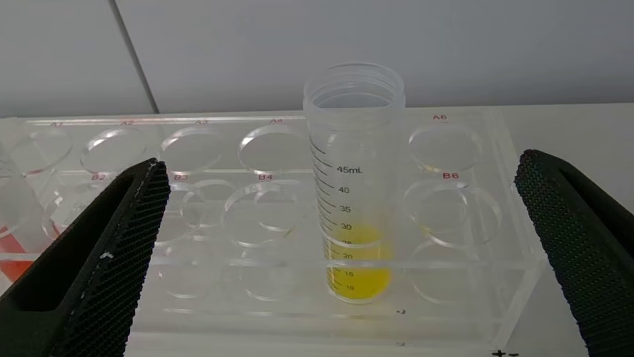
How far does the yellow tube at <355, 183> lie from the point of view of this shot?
approximately 0.145 m

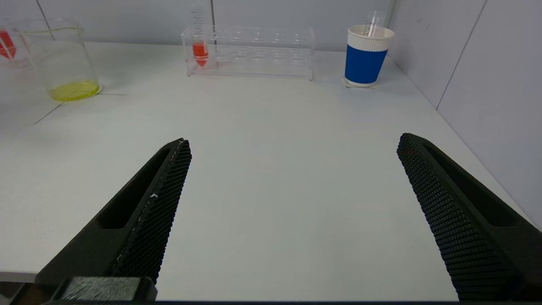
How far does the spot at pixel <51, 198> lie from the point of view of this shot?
approximately 0.275 m

